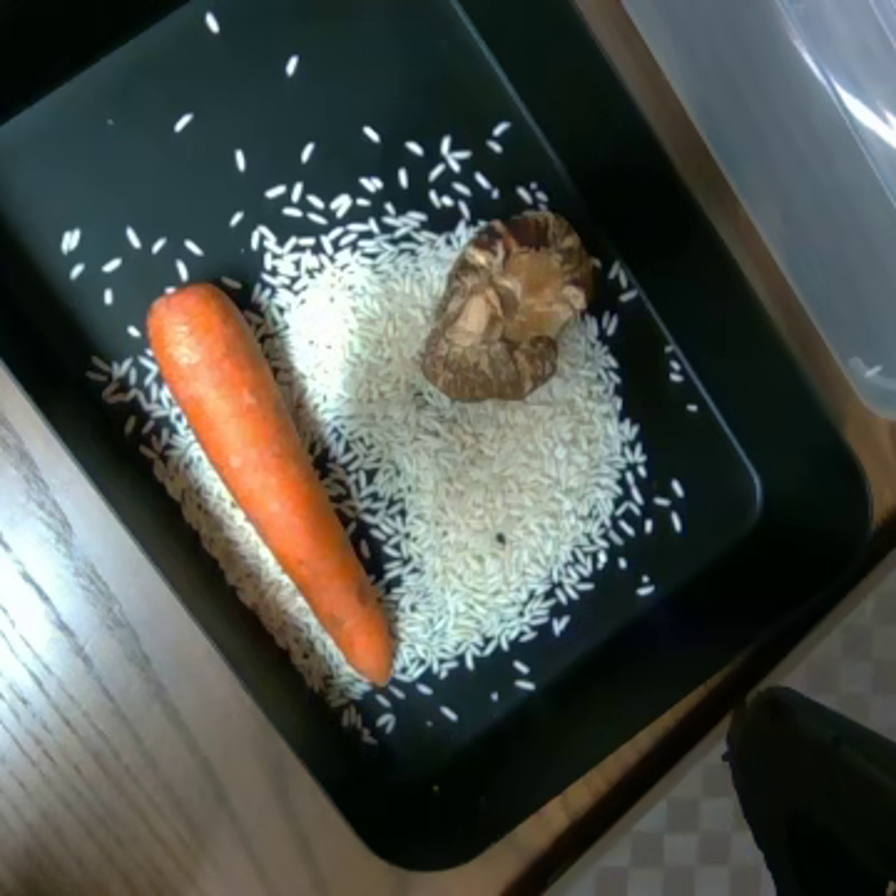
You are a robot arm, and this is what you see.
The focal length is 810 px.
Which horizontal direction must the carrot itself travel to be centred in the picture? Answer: right
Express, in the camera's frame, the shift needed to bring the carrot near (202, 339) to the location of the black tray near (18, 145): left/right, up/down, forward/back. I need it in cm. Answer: left by 6.0 / up by 6.2 / forward by 1.9
